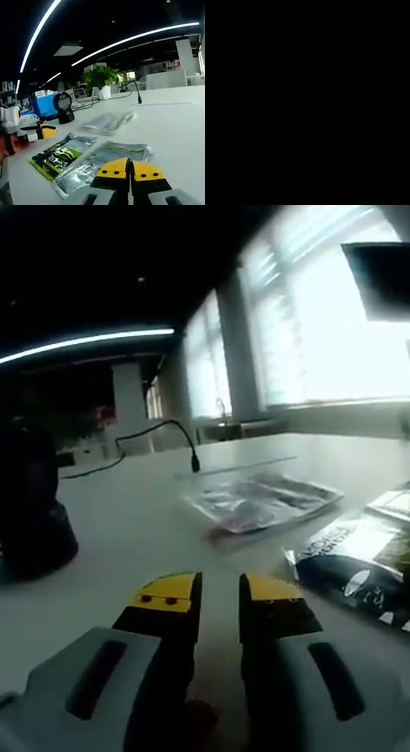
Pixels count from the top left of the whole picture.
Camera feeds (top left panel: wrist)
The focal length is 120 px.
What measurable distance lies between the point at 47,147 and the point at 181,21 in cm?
429.4

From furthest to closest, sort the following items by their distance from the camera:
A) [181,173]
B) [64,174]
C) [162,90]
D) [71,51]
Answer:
[71,51]
[162,90]
[64,174]
[181,173]

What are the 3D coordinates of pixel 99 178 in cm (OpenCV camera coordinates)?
(-0.6, 5.4, 7.2)

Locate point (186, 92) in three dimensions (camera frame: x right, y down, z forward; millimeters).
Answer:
(483, -61, 554)

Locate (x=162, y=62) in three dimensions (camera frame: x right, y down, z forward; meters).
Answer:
(2.639, -1.896, 4.630)

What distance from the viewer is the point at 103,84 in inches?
39.24

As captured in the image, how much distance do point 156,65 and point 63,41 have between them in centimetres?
406.9

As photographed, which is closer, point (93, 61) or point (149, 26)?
point (149, 26)

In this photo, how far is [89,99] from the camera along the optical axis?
126.9cm

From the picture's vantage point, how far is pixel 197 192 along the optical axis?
6.5 cm

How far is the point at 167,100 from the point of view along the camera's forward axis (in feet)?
1.609

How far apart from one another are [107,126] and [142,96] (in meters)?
0.497

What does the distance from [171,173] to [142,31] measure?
4.251 metres

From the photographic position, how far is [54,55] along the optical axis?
425.3 cm

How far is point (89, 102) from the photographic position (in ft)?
3.403

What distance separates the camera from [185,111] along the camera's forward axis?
296 mm

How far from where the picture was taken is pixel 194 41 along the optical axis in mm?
3453

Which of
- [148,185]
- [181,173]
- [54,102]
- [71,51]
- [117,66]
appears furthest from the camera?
[117,66]

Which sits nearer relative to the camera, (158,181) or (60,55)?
(158,181)

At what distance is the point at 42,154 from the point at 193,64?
5.643 metres

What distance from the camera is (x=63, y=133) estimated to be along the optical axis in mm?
391

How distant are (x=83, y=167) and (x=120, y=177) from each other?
0.129 m
